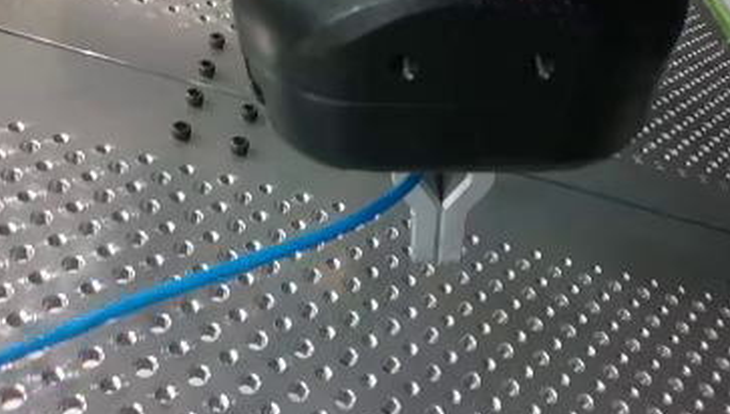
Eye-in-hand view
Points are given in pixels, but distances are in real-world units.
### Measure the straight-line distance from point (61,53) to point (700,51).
About 0.621m

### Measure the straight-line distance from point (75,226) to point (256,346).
About 0.096m

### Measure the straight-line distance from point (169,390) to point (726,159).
About 0.479m

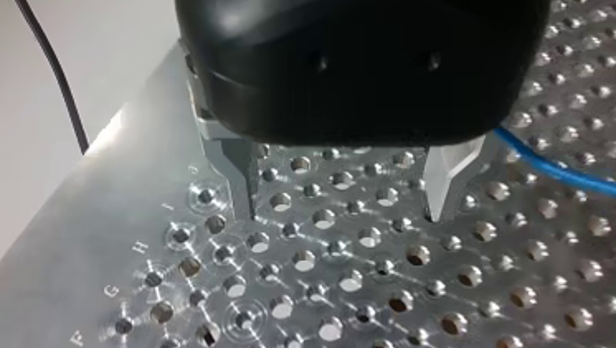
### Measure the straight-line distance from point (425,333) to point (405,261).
About 0.028m

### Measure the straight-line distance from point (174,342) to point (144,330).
About 0.013m

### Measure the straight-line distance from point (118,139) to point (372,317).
About 0.139m

